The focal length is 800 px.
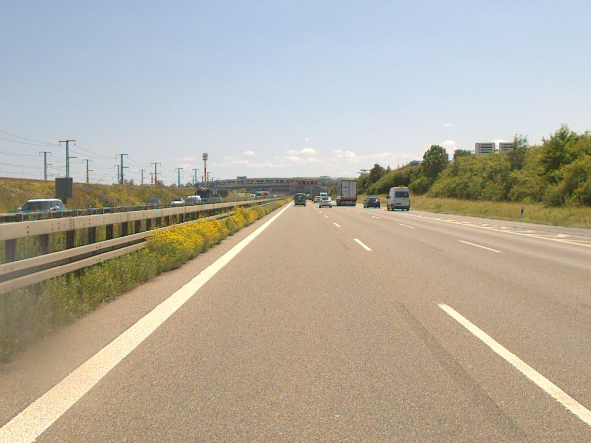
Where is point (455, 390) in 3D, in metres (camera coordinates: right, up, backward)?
(1.25, -1.24, -6.23)

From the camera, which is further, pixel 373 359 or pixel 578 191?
pixel 578 191

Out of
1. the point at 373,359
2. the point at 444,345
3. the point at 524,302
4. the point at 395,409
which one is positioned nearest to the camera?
the point at 395,409

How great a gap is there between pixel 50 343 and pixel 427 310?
4838 mm

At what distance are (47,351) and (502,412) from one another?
432 centimetres

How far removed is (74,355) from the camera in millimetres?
7552

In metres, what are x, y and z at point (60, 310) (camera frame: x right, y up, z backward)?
(-2.73, -1.00, -9.49)

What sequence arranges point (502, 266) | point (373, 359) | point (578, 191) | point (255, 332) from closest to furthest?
point (373, 359), point (255, 332), point (502, 266), point (578, 191)

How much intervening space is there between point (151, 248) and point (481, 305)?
308 inches

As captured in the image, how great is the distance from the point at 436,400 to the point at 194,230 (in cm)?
1464

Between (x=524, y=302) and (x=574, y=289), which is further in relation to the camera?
(x=574, y=289)

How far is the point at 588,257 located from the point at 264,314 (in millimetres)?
12657

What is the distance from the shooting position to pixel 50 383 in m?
6.54

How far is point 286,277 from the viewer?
1480 cm

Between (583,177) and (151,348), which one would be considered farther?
(583,177)

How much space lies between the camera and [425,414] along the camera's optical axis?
5.56m

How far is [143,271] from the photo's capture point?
560 inches

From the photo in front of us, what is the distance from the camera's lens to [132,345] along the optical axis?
8.01 metres

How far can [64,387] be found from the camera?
631cm

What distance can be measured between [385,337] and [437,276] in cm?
665

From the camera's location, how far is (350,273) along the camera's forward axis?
15616mm

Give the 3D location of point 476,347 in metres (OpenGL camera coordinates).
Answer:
(1.82, -1.20, -8.03)

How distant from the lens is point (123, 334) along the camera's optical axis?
8.69m
